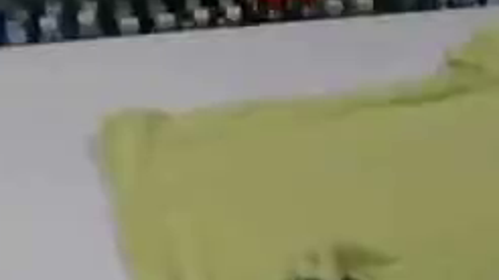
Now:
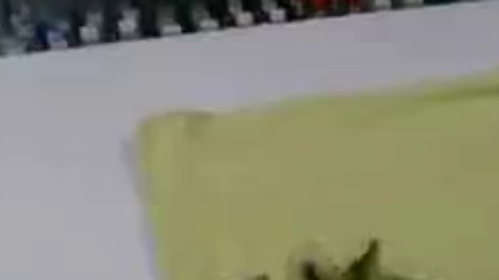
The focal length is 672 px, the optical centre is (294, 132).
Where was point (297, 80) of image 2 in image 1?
[247, 82]
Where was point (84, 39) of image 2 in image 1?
[42, 29]
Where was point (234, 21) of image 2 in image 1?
[190, 16]
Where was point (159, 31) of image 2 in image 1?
[117, 23]
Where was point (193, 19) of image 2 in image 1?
[151, 12]
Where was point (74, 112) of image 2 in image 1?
[42, 106]
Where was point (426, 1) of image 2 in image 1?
[375, 5]
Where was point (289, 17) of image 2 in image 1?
[244, 14]
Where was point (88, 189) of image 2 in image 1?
[58, 177]
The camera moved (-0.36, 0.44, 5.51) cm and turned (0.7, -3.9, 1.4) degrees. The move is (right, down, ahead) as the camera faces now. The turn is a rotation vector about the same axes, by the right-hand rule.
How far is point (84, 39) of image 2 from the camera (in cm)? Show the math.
In image 1: (42, 29)
Lens distortion: small
Corrected for the turn = (42, 29) rotated by (-0.7, 3.9, -1.4) degrees = (91, 45)
Disparity in x = 91 - 84 = 7 px, too small to triangulate
Depth ~ 127.5 cm
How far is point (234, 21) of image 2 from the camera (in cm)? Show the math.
In image 1: (190, 16)
Lens distortion: small
Corrected for the turn = (190, 16) rotated by (-0.7, 3.9, -1.4) degrees = (234, 27)
Disparity in y = 27 - 21 = 6 px, too small to triangulate
Depth ~ 135.9 cm
